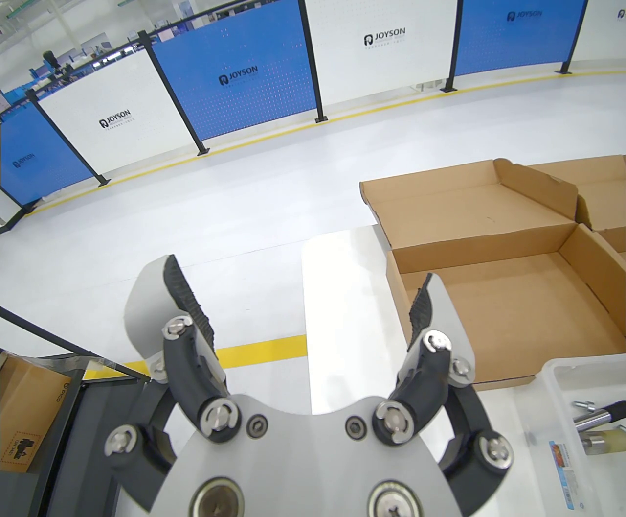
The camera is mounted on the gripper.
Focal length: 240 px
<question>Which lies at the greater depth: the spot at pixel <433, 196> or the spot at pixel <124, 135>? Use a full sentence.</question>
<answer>Checking the spot at pixel <433, 196> against the spot at pixel <124, 135>, the farther from the camera turns out to be the spot at pixel <124, 135>.</answer>
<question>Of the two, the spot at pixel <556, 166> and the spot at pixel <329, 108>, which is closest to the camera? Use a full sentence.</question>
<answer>Weighing the spot at pixel <556, 166> against the spot at pixel <329, 108> for camera distance, the nearer is the spot at pixel <556, 166>.</answer>
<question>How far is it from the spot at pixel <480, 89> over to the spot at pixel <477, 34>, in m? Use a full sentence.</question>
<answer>The distance from the spot at pixel <480, 89> to the spot at pixel <477, 34> is 0.53 meters.</answer>
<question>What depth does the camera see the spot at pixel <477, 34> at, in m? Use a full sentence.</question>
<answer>Looking through the camera, the spot at pixel <477, 34> is about 2.09 meters away.</answer>
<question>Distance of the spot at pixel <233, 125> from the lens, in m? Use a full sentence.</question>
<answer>Measured from the camera, the spot at pixel <233, 125> is 2.68 meters away.</answer>
